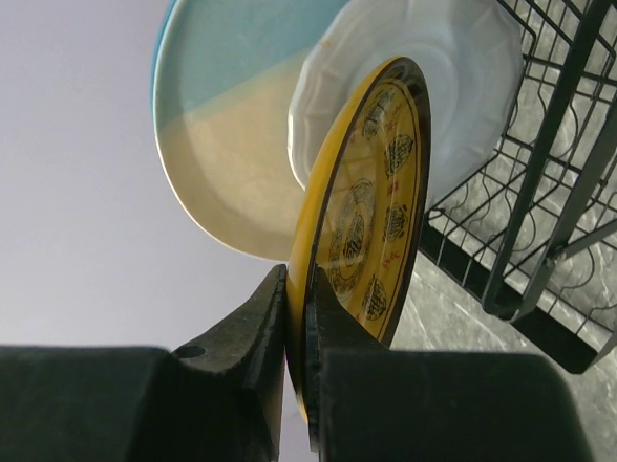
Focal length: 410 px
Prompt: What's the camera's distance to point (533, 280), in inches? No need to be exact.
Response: 9

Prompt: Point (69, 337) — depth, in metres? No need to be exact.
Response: 0.57

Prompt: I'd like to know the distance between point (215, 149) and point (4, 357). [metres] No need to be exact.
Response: 0.19

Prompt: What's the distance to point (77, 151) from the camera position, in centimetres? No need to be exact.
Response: 43

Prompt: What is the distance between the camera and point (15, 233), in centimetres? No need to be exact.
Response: 45

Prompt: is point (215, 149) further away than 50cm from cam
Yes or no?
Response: no

